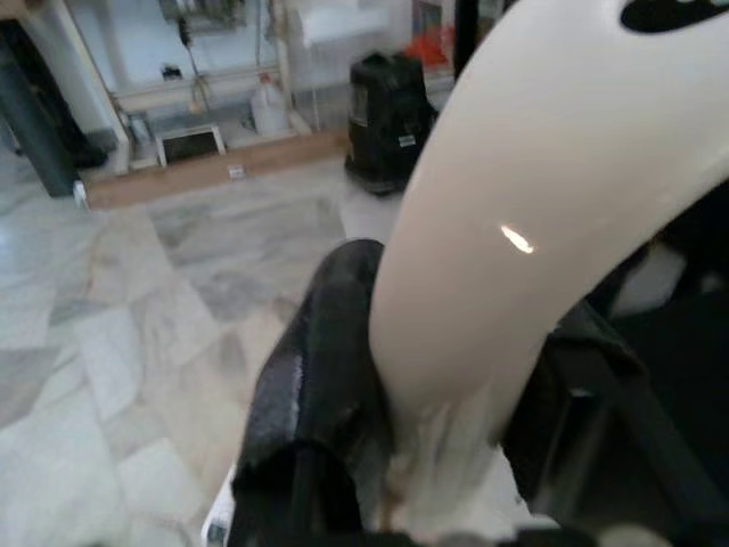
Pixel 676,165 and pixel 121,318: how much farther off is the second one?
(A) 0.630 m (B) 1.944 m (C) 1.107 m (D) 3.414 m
(C) 1.107 m
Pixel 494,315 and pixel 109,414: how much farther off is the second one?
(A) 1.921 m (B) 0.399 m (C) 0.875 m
(C) 0.875 m
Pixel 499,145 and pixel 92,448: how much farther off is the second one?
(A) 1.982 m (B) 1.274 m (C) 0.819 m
(C) 0.819 m
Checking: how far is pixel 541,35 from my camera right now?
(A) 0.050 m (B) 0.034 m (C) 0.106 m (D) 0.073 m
(D) 0.073 m
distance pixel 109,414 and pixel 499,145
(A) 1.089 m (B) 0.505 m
(A) 1.089 m
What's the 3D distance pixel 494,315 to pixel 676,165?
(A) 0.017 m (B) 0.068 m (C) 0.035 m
(C) 0.035 m
